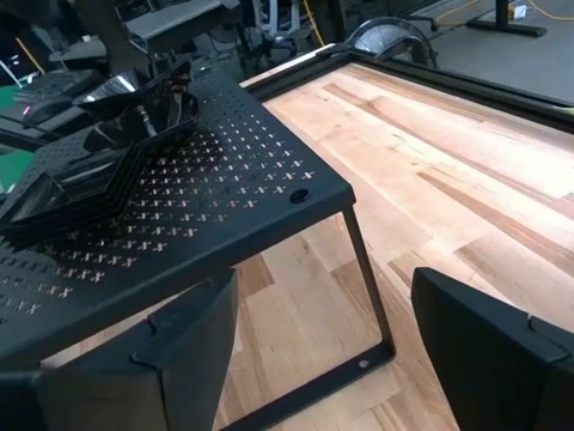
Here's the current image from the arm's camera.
Along the camera's viewing axis, the spot at (559, 50) is 2445 mm out.
In the real scene, the spot at (260, 29) and the spot at (42, 263) are separated by 3667 mm, point to point.
Behind the spot at (134, 289), at a greater camera distance, sits the spot at (42, 263), by 37 mm.
The distance between the lens and the spot at (568, 44) is 2478 mm.
The distance from the camera to the spot at (502, 214) exceeds that to the spot at (121, 341) by 249 mm.
